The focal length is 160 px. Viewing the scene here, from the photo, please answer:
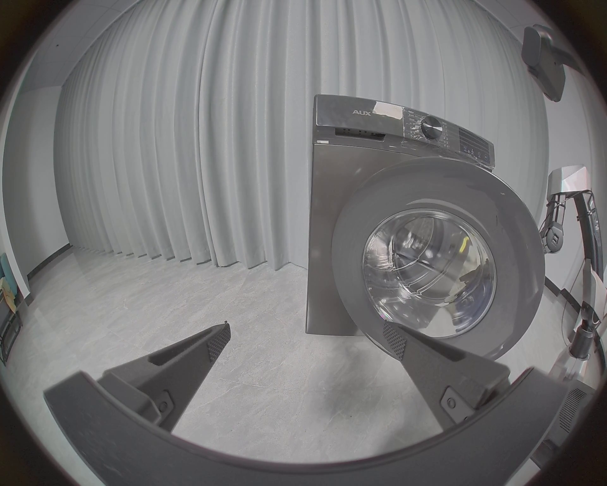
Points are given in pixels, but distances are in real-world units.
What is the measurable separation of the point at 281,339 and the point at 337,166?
2.249ft

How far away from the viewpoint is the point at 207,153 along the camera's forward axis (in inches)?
30.62

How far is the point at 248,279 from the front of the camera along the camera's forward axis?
1.014 metres

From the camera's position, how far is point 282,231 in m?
1.024

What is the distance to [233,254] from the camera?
3.653 feet

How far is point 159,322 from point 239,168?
935mm

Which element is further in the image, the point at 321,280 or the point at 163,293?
the point at 163,293

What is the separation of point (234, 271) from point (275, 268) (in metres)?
0.292

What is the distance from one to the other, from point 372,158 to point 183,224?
122.6 cm

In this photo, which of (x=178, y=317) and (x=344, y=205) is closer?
(x=344, y=205)

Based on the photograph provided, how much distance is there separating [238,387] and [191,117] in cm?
133.6

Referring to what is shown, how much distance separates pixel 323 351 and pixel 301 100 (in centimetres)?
118.2

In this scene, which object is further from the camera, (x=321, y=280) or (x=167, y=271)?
(x=167, y=271)

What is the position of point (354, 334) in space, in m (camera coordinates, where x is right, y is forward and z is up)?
(0.223, 0.639, -0.397)

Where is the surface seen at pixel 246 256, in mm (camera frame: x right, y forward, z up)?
(-377, 1055, -91)

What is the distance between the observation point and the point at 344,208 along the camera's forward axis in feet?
1.317

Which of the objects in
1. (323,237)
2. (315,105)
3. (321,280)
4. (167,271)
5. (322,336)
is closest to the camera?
(315,105)

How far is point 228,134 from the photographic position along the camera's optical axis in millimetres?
759

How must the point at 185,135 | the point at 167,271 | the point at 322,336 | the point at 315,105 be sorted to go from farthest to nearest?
the point at 167,271 → the point at 185,135 → the point at 322,336 → the point at 315,105

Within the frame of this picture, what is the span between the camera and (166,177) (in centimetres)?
84.6

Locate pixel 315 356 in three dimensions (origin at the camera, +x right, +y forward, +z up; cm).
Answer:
(5.0, 57.6, -45.4)

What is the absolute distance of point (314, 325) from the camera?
62.5 centimetres

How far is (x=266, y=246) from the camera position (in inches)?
41.89
